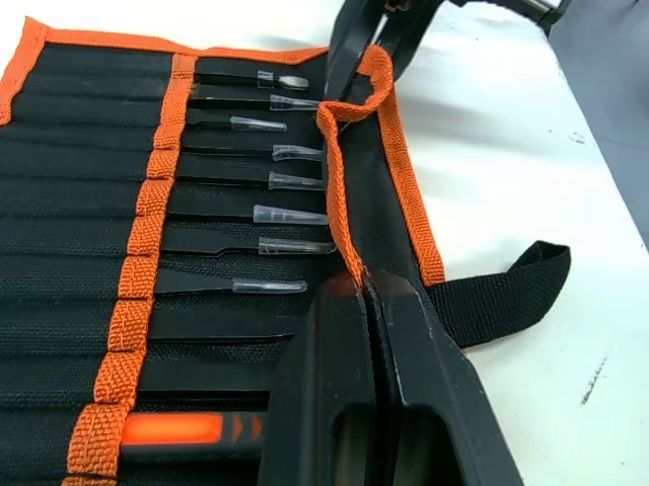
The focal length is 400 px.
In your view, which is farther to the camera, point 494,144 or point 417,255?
point 494,144

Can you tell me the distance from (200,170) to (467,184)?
0.356 ft

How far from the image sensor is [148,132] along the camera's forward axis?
152mm

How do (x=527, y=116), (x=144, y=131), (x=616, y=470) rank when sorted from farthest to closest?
(x=527, y=116), (x=144, y=131), (x=616, y=470)

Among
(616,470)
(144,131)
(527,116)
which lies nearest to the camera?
(616,470)

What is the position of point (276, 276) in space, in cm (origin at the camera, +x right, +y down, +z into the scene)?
(-1.4, 1.1, 12.1)

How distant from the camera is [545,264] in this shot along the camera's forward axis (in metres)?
0.127

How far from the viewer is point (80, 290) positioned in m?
0.110

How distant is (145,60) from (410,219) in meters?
0.140

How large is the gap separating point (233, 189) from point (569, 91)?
0.195 metres

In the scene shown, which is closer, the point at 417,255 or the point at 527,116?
the point at 417,255

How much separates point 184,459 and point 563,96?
241 mm

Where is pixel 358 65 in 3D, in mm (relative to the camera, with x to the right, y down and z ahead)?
(14, -74, 168)

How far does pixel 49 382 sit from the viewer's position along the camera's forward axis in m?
0.095

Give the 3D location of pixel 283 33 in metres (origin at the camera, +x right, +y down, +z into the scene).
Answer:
(-0.022, -0.113, 0.218)

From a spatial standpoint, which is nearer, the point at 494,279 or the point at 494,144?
the point at 494,279

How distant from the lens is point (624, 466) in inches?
4.35

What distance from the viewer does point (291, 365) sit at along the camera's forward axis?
0.064 meters

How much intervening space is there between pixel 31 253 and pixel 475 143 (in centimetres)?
17.8

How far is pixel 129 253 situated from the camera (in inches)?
4.68

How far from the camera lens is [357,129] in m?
0.159

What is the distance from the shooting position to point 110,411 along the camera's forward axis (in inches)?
3.58

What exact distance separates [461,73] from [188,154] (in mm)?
156
